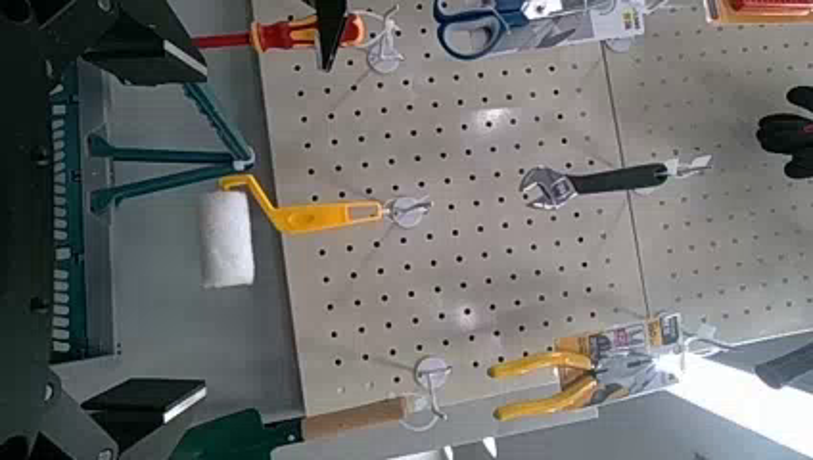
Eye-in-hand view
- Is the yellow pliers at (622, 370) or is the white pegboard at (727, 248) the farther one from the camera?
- The white pegboard.
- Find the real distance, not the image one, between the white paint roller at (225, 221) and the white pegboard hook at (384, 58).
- 25.1 centimetres.
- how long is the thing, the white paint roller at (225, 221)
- 7.5 centimetres.
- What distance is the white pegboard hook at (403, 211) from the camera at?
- 44.7 centimetres.
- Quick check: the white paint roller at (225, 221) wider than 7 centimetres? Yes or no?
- No.
